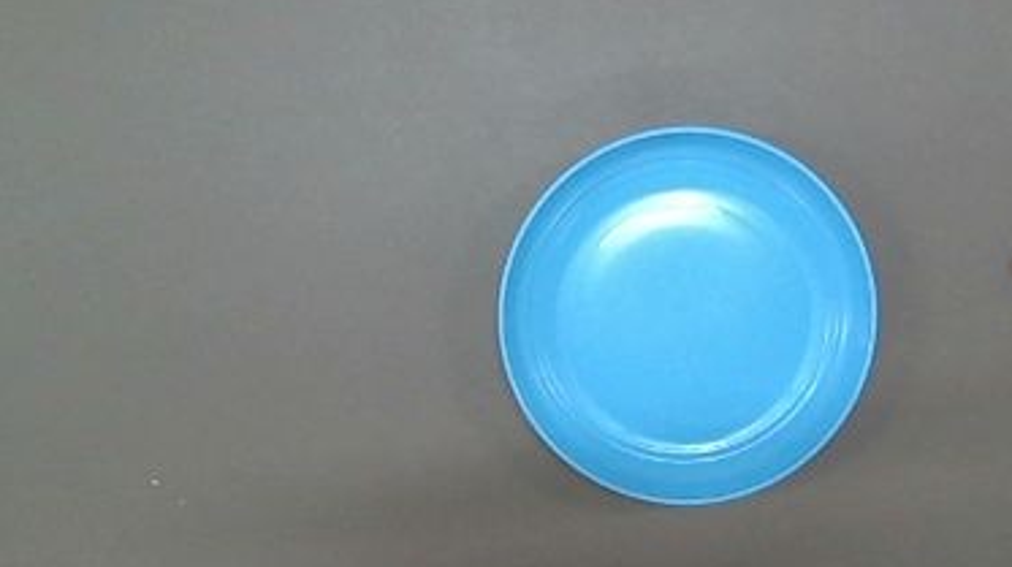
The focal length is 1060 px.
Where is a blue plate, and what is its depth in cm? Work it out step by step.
Pixel: (687, 305)
Edges: (687, 128), (687, 503)
Apparent size = 503 - 128 = 375 px
Actual size ~ 19.8 cm
Distance from the camera = focal length * actual size / apparent size = 1060 * 19.8 / 375 = 56.0 cm
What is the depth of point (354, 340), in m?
0.570
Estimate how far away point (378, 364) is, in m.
0.571
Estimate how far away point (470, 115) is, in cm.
56.4
